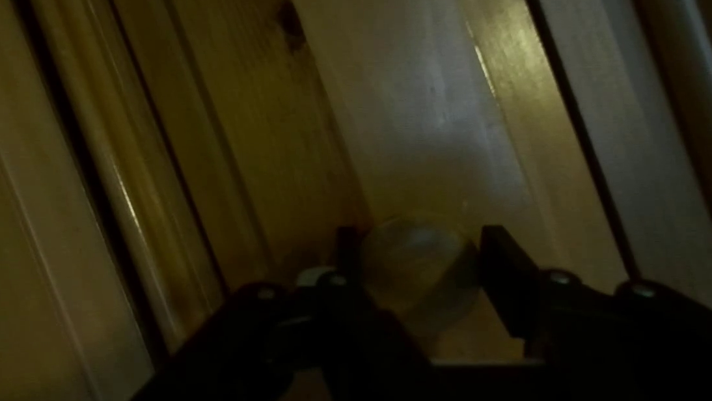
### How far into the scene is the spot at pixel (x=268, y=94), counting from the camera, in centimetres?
18.3 centimetres

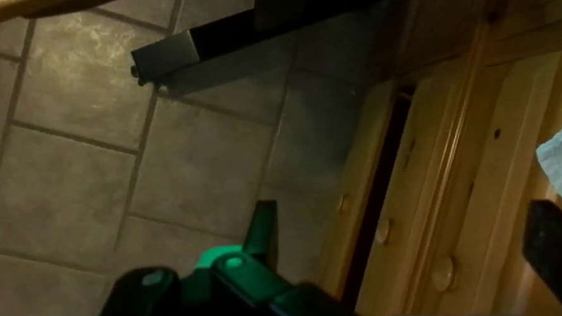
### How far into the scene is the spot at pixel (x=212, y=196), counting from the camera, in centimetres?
117.8 centimetres

